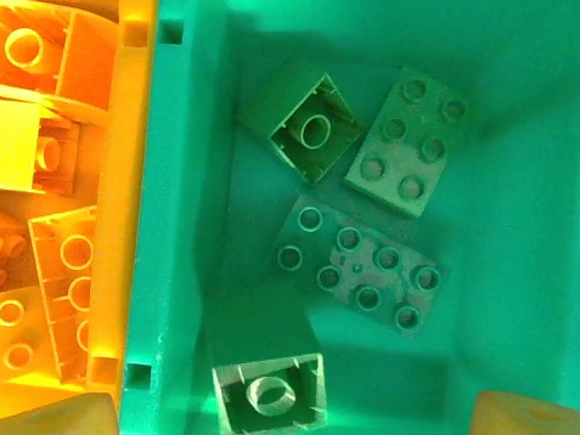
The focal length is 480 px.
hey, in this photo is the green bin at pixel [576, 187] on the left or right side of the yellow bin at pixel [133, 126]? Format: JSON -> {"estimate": "right"}
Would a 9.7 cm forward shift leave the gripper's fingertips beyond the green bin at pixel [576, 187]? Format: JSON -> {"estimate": true}
